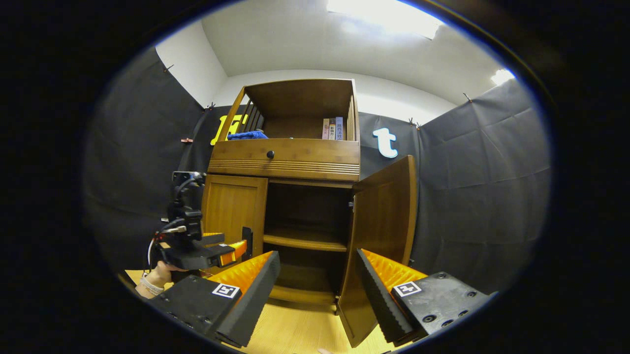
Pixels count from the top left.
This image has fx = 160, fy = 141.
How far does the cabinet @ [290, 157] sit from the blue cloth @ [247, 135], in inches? roughly 10.1 in
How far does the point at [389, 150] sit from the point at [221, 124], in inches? roughly 52.2 in
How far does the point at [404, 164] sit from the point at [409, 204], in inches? roughly 2.4 in
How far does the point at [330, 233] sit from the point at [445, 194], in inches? roughly 30.7 in
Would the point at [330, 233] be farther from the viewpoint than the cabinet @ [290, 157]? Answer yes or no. Yes
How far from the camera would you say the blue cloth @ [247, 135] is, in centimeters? That's 58.7 cm.
